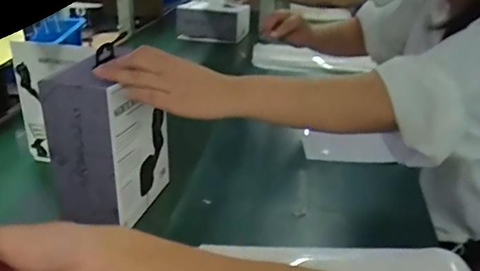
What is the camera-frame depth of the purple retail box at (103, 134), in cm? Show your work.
Opposite edges: (100, 46), (131, 227)
Actual size parallel to the image plane ≈ 23.3 cm
Size in pixels = sqrt((131 - 100)^2 + (227 - 46)^2) = 184 px
Focal length ≈ 470 px
Depth = focal length * actual size / size in pixels = 470 * 23.3 / 184 = 59.5 cm
